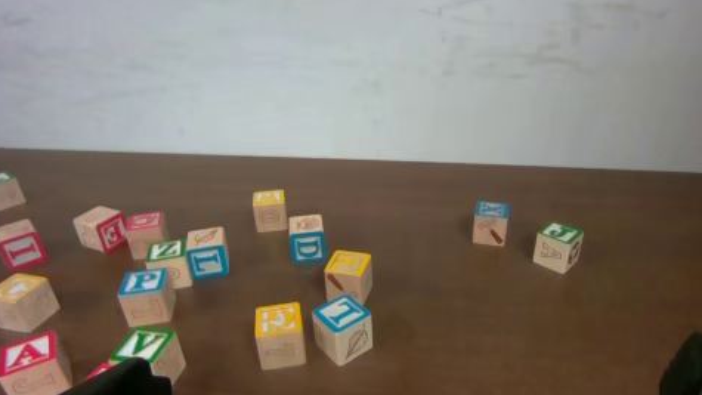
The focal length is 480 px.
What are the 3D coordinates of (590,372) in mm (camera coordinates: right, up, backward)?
(161, -117, -306)

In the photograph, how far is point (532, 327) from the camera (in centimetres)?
34.8

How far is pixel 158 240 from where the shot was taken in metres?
0.454

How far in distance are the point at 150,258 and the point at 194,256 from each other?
0.034 meters

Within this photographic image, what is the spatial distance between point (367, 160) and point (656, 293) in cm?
37.9

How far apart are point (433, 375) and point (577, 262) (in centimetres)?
19.0

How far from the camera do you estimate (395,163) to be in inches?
24.89

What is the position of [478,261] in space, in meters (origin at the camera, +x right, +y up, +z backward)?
(0.116, -0.058, -0.426)

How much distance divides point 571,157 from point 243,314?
0.447 meters

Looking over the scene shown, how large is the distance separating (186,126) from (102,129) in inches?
4.95

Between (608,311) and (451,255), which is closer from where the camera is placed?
(608,311)

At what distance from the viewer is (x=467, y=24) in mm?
546

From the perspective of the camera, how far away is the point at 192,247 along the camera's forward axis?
41.2cm

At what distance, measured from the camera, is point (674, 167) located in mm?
574

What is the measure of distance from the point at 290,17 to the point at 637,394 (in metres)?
0.513

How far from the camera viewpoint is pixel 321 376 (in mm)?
319

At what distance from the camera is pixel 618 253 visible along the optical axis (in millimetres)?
426

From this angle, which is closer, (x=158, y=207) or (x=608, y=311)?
(x=608, y=311)

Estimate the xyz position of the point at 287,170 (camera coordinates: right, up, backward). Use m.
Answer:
(-0.080, 0.034, -0.625)

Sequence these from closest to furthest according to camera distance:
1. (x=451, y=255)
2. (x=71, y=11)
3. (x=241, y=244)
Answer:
(x=451, y=255) → (x=241, y=244) → (x=71, y=11)

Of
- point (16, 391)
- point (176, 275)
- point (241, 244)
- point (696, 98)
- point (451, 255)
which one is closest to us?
point (16, 391)

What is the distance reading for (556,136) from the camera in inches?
23.04

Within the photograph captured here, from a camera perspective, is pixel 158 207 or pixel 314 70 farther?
pixel 314 70
